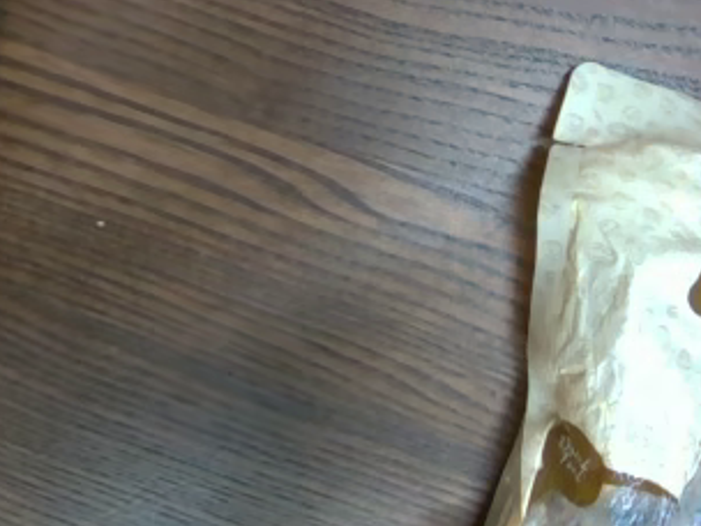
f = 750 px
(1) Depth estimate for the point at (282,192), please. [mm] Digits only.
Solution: 224
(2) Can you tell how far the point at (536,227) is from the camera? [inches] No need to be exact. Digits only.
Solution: 9
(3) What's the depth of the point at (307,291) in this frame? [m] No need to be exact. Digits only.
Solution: 0.23
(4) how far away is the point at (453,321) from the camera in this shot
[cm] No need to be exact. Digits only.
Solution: 23
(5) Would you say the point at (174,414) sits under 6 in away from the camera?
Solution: No.
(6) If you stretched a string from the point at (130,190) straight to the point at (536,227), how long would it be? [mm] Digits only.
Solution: 122
